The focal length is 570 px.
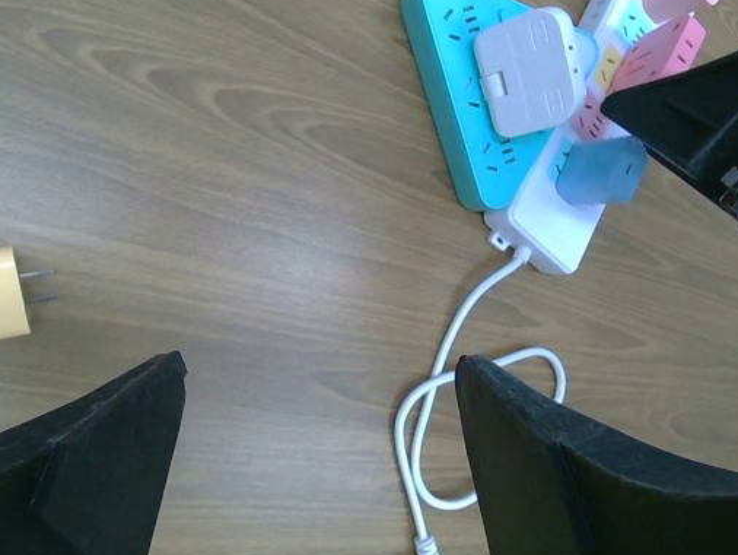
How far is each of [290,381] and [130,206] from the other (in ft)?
0.448

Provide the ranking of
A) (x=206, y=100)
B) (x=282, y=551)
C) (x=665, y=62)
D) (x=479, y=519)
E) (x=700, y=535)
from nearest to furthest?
(x=700, y=535) → (x=206, y=100) → (x=282, y=551) → (x=665, y=62) → (x=479, y=519)

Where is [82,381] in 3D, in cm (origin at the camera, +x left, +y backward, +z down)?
(14.9, -28.5, 5.4)

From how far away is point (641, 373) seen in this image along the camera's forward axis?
0.516 metres

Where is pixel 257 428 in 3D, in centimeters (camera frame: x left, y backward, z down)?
(6.7, -33.5, 9.0)

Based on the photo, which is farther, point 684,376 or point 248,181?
point 684,376

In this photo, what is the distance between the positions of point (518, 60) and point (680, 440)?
16.27 inches

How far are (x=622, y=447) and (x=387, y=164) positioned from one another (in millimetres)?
306

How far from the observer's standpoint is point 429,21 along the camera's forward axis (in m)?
0.349

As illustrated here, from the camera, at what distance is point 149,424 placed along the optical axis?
0.393 feet

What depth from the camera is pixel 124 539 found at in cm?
10.5

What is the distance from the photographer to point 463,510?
0.419 metres

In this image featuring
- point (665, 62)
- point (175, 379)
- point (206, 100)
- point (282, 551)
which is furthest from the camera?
point (665, 62)

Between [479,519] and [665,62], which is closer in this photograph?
[665,62]

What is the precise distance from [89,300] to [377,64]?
22.3 cm

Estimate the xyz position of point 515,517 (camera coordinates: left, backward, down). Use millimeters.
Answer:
(-26, -101, 43)

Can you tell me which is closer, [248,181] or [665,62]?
[248,181]

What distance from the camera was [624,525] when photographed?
0.205 feet

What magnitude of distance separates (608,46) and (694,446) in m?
0.389

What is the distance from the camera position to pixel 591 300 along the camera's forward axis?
1.569ft

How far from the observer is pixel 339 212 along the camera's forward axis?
14.03 inches

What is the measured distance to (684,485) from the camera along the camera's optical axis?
0.063 m

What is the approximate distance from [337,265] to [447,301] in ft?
0.295
